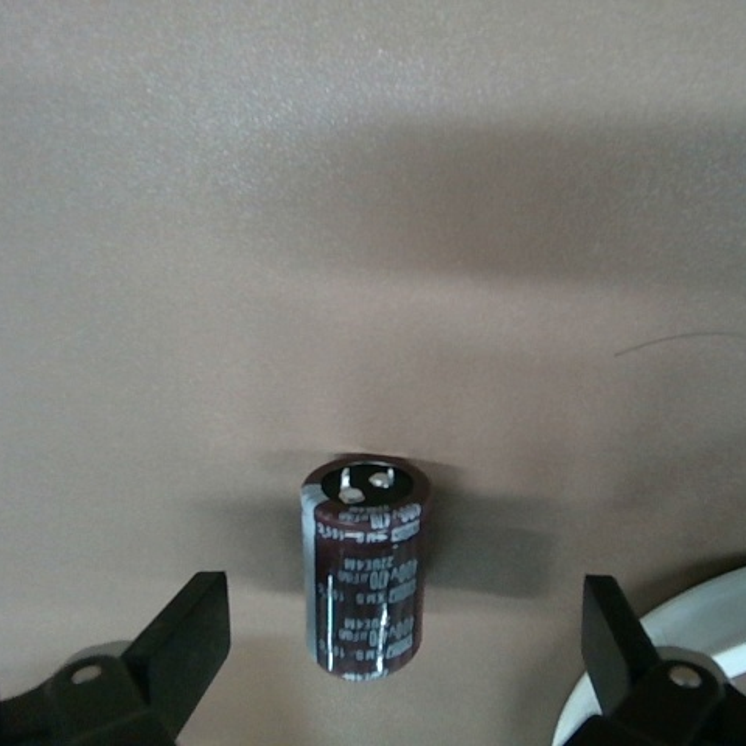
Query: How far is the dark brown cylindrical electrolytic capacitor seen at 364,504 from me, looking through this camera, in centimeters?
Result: 13.4 centimeters from the camera.
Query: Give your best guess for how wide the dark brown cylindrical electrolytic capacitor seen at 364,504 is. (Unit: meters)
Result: About 0.027 meters, judging by the image.
